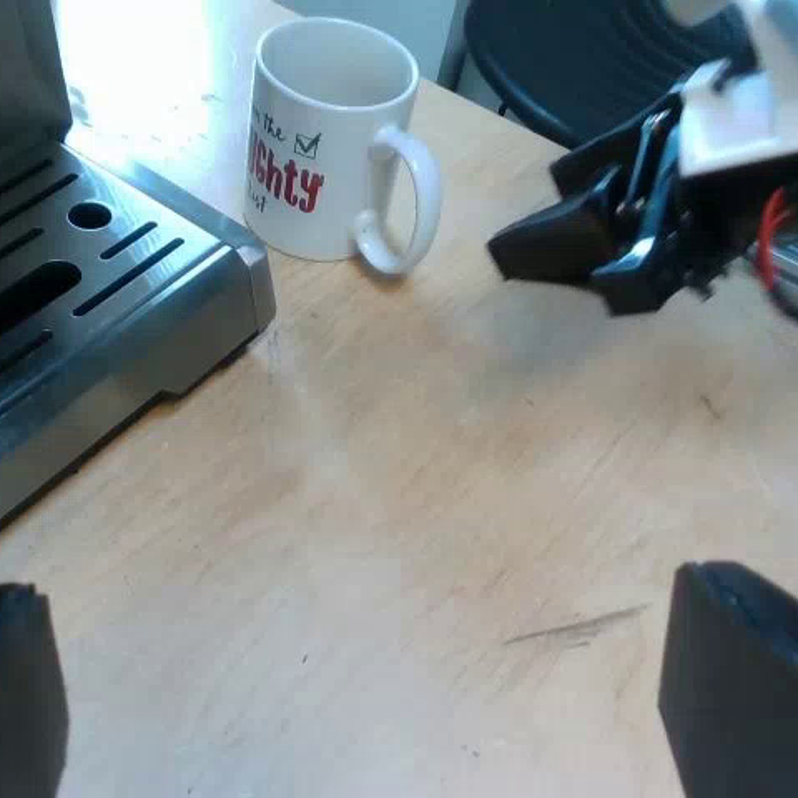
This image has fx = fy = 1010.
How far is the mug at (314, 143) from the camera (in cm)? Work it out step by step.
Real size ~ 9.2 cm
Endpoints: (249, 139), (431, 151)
Size in pixels = sqrt((431 - 249)**2 + (151 - 139)**2) = 182 px
Distance from the camera = focal length * real size / size in pixels = 1010 * 9.2 / 182 = 51.1 cm
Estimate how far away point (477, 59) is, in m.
1.096
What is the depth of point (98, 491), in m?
0.420
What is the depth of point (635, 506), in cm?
45.8
